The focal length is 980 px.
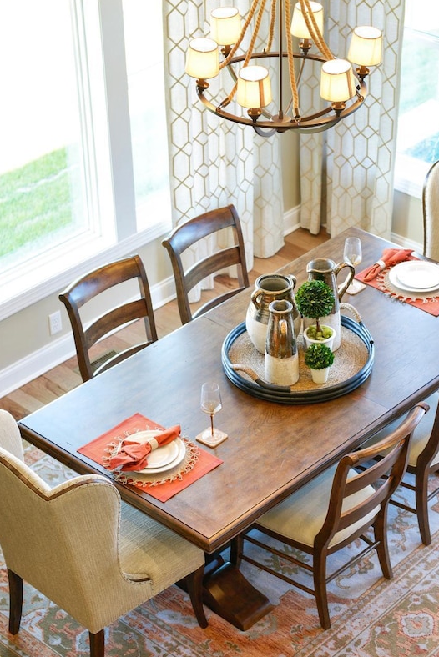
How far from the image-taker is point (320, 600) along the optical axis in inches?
136

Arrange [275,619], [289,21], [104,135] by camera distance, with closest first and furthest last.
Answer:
[289,21] → [275,619] → [104,135]

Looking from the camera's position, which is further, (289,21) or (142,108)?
(142,108)

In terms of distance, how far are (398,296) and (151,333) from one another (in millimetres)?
1038

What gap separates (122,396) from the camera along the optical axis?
3.54 m

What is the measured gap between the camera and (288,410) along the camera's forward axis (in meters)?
3.45

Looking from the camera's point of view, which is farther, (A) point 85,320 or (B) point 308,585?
(A) point 85,320

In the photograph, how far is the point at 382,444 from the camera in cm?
307

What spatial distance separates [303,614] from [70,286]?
4.91 ft

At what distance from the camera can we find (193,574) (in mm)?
3374

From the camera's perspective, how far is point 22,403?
4.73m

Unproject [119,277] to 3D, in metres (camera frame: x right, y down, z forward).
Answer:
(-0.40, -0.20, 3.90)

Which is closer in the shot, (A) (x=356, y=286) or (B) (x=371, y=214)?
(A) (x=356, y=286)

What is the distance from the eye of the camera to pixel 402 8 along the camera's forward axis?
16.4 feet

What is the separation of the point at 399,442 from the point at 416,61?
2.82 meters

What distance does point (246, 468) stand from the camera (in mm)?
3203

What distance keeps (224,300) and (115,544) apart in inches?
60.1

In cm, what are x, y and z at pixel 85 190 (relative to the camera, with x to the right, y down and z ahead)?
(-68, -70, 495)

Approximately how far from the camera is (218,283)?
18.5ft

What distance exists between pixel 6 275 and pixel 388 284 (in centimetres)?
184

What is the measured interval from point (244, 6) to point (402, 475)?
266cm

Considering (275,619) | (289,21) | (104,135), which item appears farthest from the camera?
(104,135)

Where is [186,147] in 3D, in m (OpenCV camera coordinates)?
(-0.17, -0.93, 4.99)
